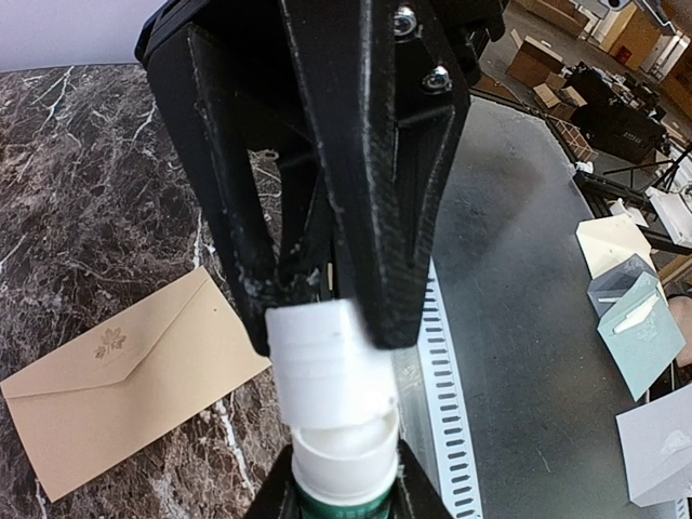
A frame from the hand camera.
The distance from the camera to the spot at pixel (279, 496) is 7 cm.
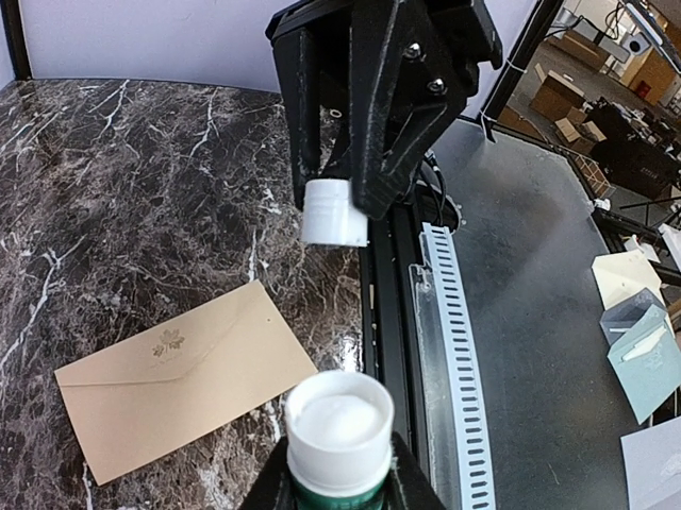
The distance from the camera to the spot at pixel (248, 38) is 56 cm.
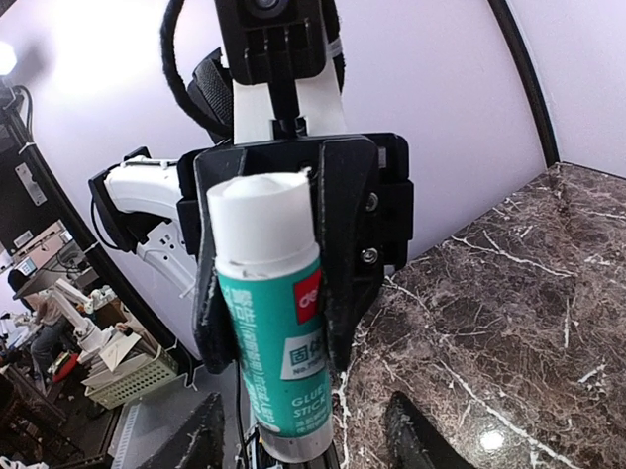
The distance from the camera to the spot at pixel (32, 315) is 237 cm.
